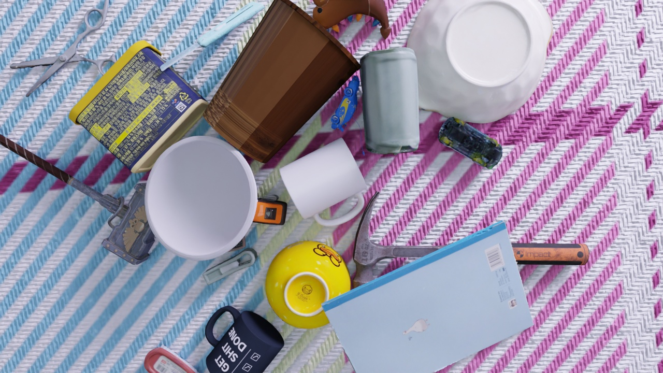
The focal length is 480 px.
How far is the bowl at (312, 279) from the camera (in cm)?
62.7
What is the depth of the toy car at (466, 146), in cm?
63.8
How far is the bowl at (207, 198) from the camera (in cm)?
58.6
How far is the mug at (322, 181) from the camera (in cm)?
62.5
